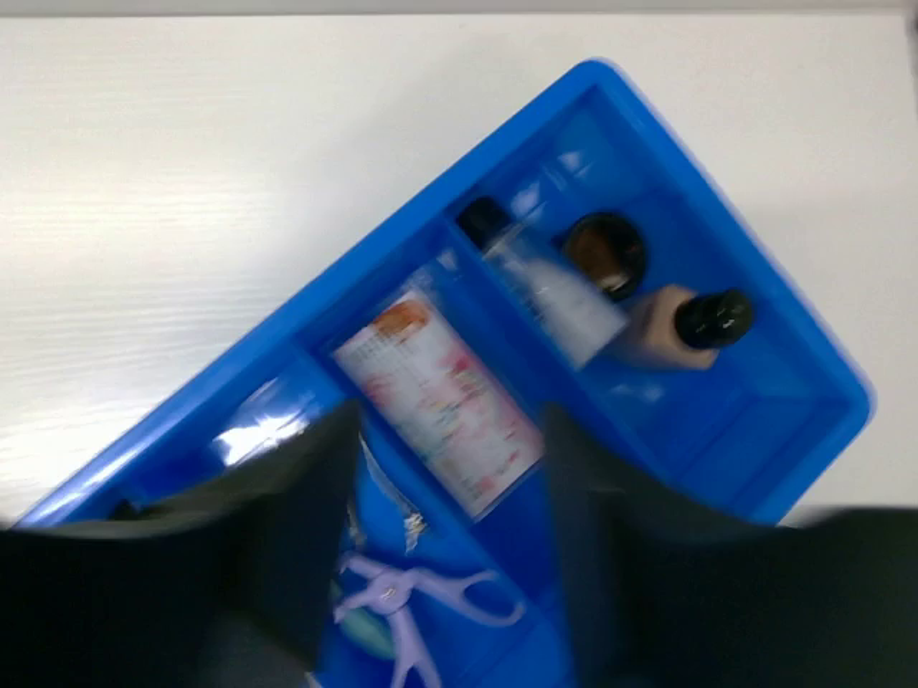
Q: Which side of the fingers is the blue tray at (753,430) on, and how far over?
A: 0.148 m right
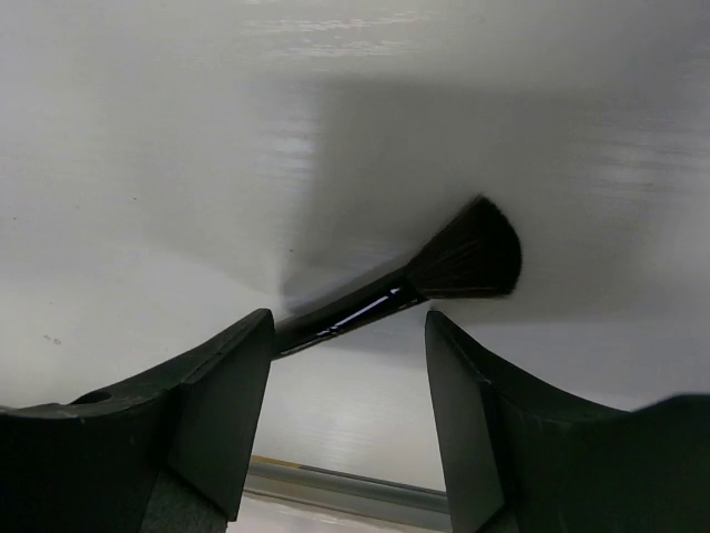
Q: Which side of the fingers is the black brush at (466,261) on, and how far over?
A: 0.035 m right
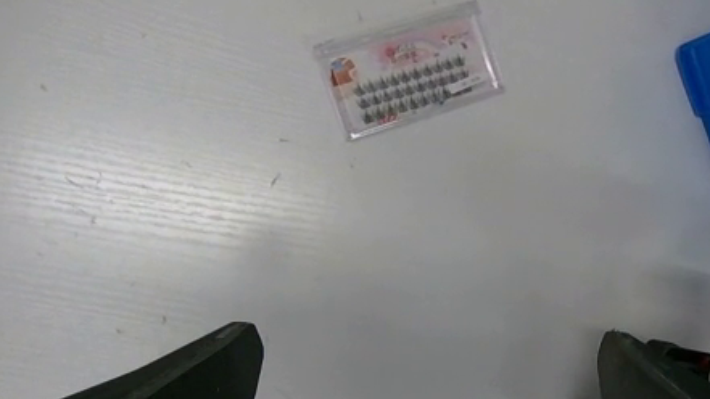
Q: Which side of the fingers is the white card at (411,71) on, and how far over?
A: 0.023 m left
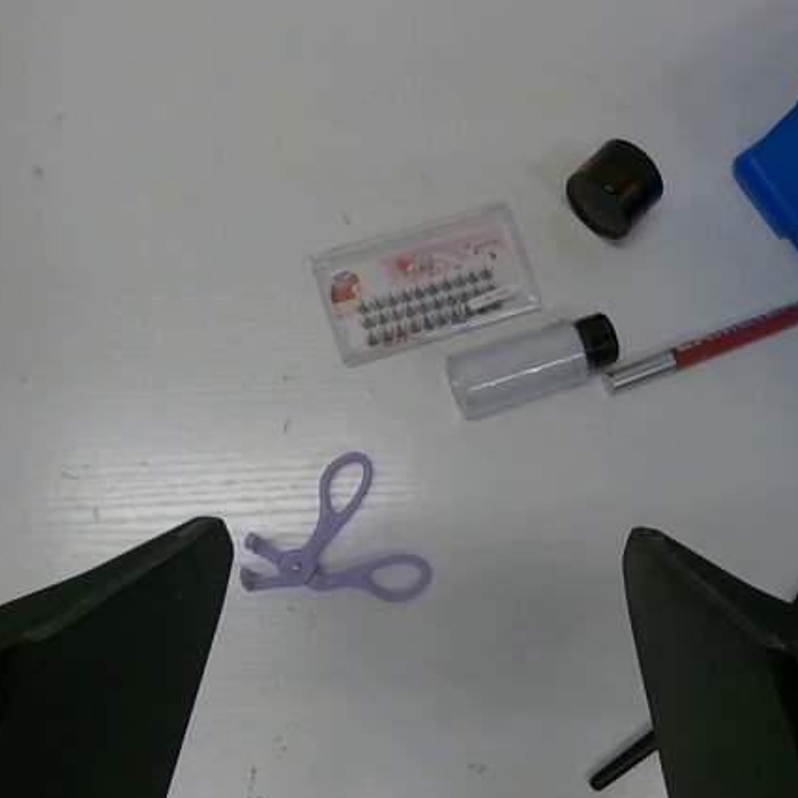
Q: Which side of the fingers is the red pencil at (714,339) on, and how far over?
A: 0.156 m right
